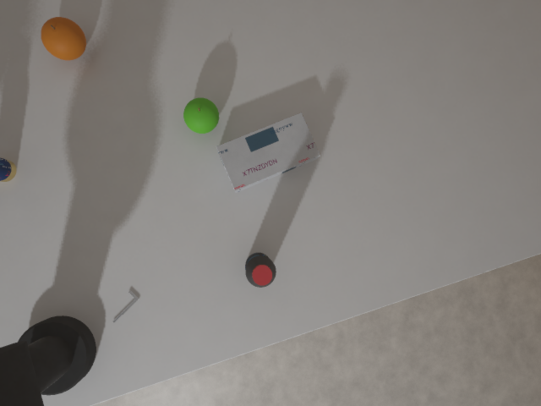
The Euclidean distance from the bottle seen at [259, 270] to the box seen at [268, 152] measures 23.6 centimeters.
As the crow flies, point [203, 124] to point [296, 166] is 18.9 centimeters.
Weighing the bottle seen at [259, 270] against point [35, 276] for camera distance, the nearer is the bottle seen at [259, 270].
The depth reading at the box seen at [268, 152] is 66.7 centimeters.
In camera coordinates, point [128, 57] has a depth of 69.8 centimeters.
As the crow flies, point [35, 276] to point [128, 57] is 45.2 centimeters.
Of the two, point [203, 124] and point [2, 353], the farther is point [203, 124].
